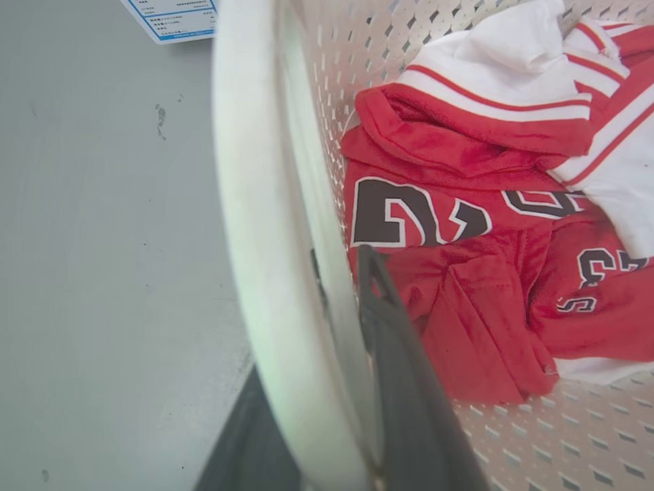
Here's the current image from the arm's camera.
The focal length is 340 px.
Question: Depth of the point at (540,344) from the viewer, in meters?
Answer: 0.182 meters

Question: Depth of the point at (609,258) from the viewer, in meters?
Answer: 0.176 meters

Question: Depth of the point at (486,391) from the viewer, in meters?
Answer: 0.174 meters

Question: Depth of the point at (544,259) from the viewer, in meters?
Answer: 0.188 meters

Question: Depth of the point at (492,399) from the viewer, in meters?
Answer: 0.176 meters

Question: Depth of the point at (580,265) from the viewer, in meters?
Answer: 0.178 meters

